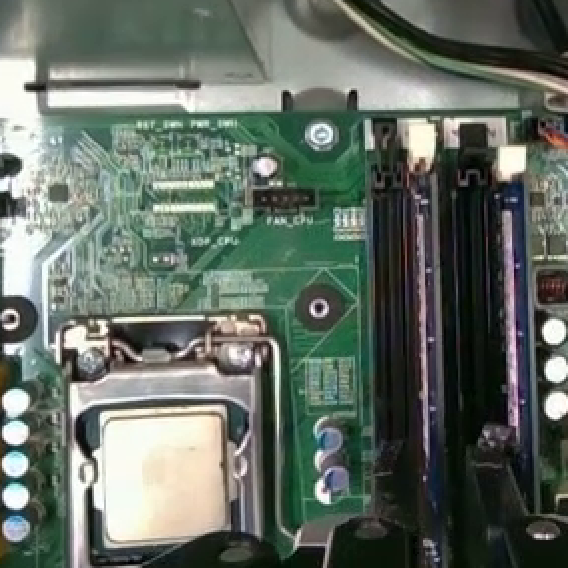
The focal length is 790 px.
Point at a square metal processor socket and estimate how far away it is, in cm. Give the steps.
Pixel: (164, 455)
Endpoints: (97, 479), (227, 473)
Size in pixels = sqrt((227 - 97)^2 + (479 - 473)^2) = 130 px
Actual size ≈ 3.0 cm
Distance from the camera = focal length * actual size / size in pixels = 790 * 3.0 / 130 = 18.2 cm
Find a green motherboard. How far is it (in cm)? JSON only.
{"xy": [12, 307], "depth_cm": 19.1}
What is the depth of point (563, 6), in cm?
21.9
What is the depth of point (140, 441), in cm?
18.7
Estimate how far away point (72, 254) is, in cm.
19.3
